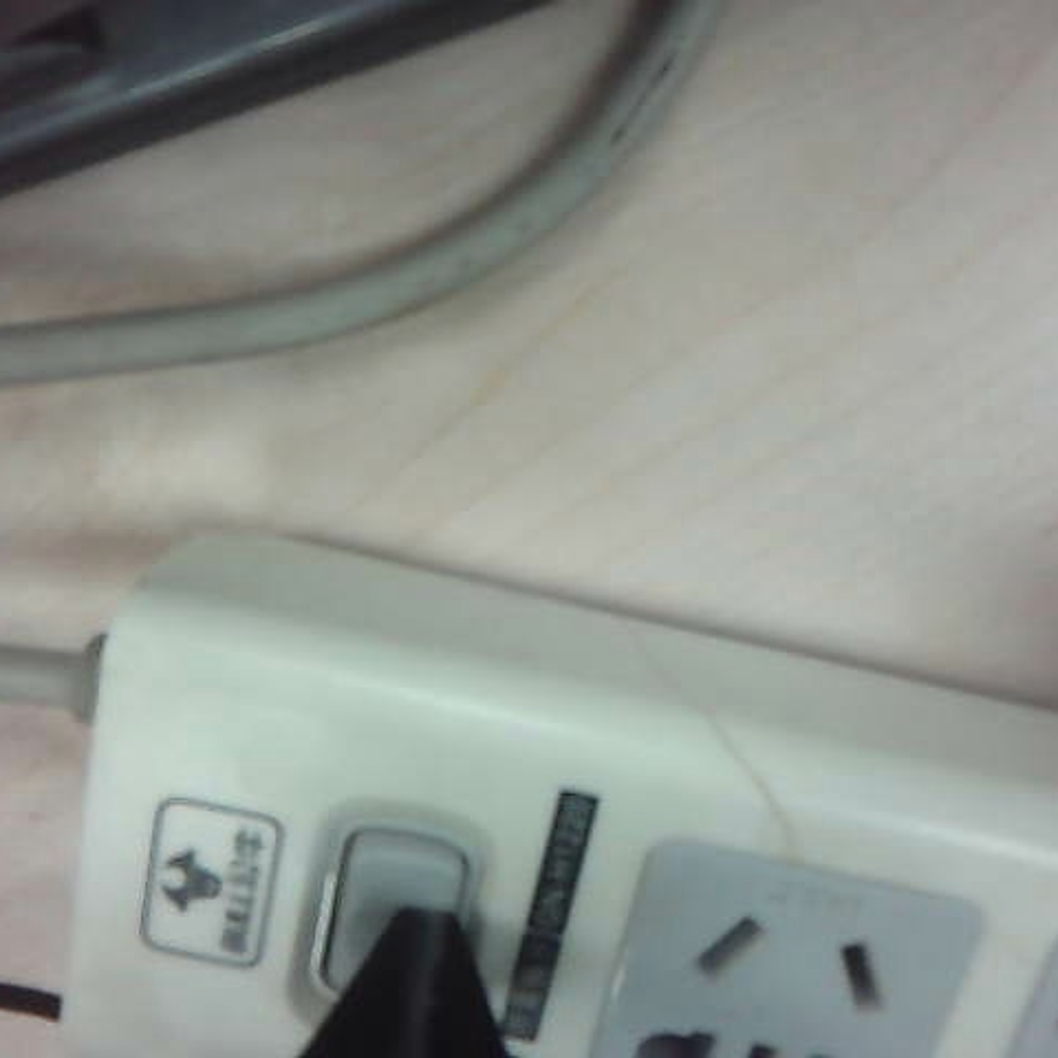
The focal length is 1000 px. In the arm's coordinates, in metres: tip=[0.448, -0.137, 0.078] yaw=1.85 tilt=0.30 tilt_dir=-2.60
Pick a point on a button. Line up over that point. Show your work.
Button: pixel (389, 909)
Going straight down, the gripper lands at: (475, 764)
Offset right in the image ≈ -0.004 m
Offset up in the image ≈ 0.002 m
Image right, in the arm's axes = (cos(yaw), sin(yaw)) = (cos(1.85), sin(1.85)) = (-0.276, 0.961)
Image up, in the arm's axes = (-sin(yaw), cos(yaw)) = (-0.961, -0.276)
Move = offset right × image right + offset up × image up = -0.004 × (-0.276, 0.961) + 0.002 × (-0.961, -0.276) = (-0.001, -0.004) m
Goal = tip + move = (0.448, -0.137) + (-0.001, -0.004) = (0.447, -0.141) m
Length of the move = √((-0.001)² + (-0.004)²) = 0.004 m
Lined up before the move (within 0.02 m)? 0.004 < 0.02, so yes
